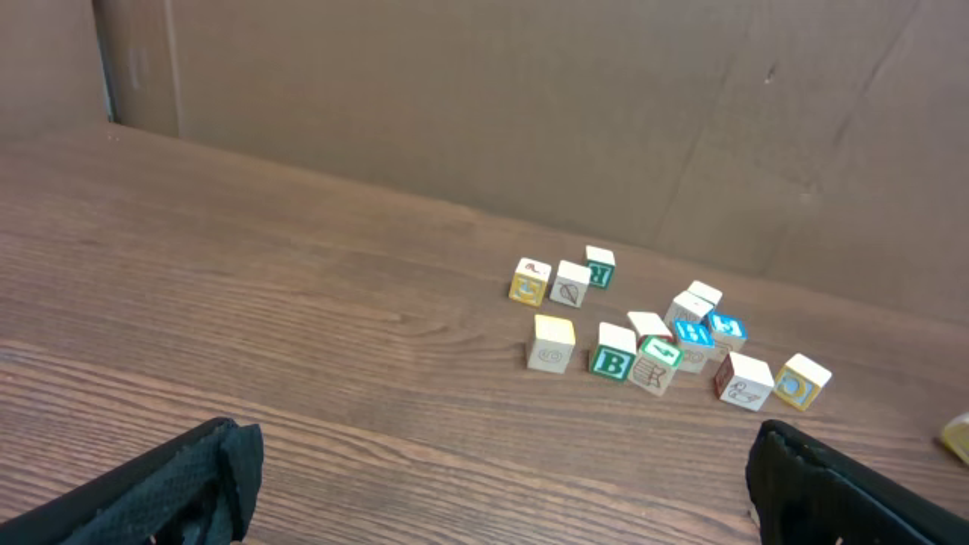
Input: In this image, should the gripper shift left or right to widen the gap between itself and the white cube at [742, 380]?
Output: left
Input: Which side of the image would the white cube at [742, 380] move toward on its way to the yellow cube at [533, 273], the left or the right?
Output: left
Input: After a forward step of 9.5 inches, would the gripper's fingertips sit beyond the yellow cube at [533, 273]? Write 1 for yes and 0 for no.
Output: 0
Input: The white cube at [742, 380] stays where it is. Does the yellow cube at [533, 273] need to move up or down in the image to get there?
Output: down
